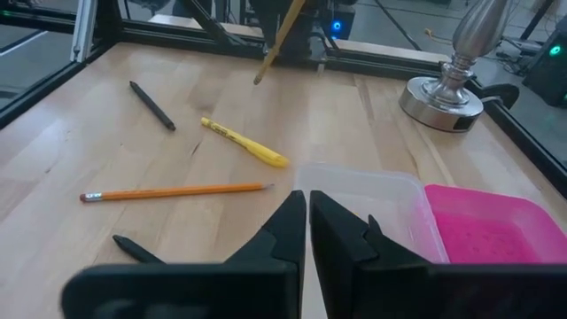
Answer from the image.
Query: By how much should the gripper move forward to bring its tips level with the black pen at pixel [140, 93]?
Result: 332mm
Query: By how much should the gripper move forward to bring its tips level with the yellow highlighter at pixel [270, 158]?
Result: 230mm
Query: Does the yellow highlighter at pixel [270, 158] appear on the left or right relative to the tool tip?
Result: left
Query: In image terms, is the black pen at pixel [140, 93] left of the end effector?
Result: yep
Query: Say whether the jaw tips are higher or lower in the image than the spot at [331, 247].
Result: higher
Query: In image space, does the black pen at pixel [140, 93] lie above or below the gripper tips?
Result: above
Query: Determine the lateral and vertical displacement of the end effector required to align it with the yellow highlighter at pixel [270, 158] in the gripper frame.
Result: left by 26mm / down by 66mm
